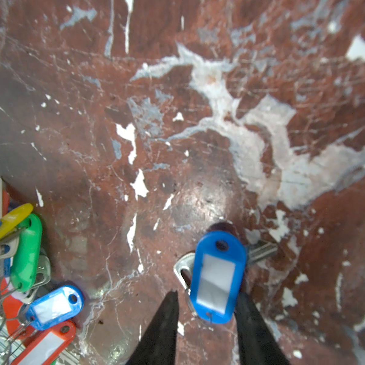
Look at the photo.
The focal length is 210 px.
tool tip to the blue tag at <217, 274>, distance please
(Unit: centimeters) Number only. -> 2.0
